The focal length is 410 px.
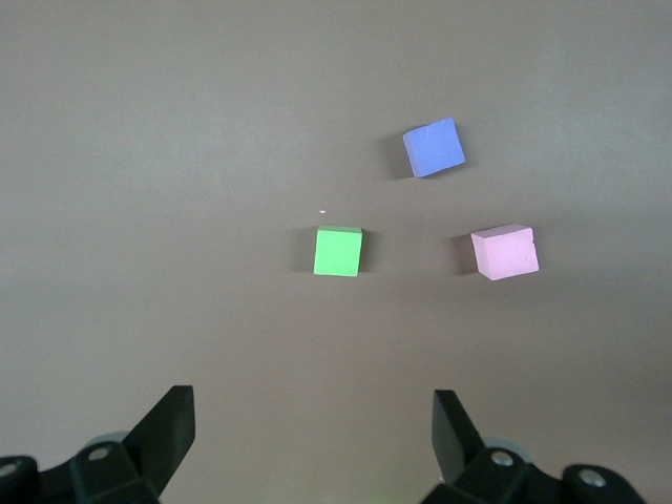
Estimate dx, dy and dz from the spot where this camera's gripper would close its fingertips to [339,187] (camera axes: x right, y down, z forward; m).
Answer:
(0.011, -0.162, 0.422)

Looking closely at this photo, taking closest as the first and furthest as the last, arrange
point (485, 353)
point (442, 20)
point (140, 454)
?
point (140, 454), point (442, 20), point (485, 353)

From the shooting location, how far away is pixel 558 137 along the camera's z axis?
56.5 centimetres

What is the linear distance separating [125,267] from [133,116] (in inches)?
8.76

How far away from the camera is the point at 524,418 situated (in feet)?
2.098

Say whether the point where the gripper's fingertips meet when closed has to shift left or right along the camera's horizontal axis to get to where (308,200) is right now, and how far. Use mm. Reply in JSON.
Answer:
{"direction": "left", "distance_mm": 35}

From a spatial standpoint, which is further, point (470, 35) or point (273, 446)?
point (273, 446)

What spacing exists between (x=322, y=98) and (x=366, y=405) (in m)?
0.469

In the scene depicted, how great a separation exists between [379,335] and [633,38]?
53.5 cm

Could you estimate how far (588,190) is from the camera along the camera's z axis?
22.70 inches

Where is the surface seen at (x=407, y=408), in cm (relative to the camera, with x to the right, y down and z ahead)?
(10.9, 24.2, 64.3)

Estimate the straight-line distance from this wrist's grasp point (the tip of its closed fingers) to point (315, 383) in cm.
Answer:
49.6

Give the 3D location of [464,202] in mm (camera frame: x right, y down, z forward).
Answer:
(181, -78, 586)

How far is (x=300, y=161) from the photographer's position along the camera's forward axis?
0.581m

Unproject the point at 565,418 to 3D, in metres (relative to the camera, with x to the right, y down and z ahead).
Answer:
(0.357, 0.256, 0.637)

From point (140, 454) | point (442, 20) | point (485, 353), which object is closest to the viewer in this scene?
point (140, 454)

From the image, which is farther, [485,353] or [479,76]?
[485,353]

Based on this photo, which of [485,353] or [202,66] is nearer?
[202,66]

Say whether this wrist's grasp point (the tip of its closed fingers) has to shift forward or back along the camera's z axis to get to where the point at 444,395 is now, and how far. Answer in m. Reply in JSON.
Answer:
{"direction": "back", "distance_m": 0.021}

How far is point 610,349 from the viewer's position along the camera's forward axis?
615 millimetres

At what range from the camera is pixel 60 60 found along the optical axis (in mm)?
565

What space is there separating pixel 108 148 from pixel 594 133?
0.691 meters

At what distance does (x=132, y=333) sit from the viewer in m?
0.635

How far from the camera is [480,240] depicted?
556mm

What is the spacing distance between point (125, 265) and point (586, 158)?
0.692 metres

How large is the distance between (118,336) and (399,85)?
0.568 meters

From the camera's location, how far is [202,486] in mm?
679
